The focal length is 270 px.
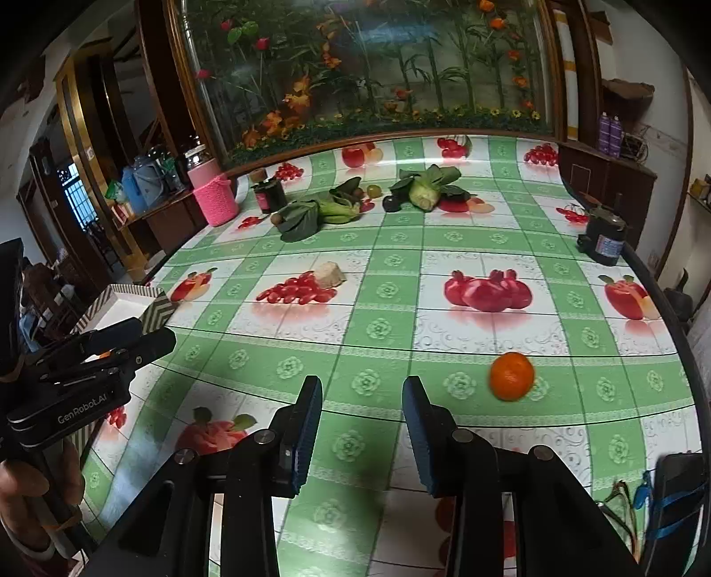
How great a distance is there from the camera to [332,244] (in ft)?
1.151

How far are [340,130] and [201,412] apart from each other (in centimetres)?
134.1

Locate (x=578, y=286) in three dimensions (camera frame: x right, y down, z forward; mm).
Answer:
(233, -32, 220)

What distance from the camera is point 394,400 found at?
18.5cm

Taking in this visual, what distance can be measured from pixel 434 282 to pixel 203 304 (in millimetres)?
284

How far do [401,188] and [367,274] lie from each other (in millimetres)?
185

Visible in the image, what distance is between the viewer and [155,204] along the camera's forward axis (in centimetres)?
124.5

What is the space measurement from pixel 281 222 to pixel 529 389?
419mm

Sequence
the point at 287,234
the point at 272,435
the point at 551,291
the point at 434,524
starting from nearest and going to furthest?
the point at 272,435, the point at 434,524, the point at 551,291, the point at 287,234

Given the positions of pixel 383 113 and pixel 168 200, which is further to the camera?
pixel 168 200

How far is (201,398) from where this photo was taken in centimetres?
21.3

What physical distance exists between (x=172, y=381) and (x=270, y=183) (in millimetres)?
408

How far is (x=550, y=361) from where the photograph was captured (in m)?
0.175

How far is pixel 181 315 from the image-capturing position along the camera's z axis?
0.315 m

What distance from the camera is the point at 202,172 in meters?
0.444

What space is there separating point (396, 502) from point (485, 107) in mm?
1450

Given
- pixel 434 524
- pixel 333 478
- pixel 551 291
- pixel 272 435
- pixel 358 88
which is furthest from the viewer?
pixel 358 88

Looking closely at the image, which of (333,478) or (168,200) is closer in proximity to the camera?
(333,478)

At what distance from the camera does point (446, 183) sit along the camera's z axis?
400mm

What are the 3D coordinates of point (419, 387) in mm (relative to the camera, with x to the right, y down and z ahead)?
(26, 30, 110)

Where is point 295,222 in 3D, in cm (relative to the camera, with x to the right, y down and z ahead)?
(-9.4, -14.2, 39.3)

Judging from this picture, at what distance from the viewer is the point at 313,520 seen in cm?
13.2

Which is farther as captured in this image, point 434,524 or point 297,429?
point 434,524
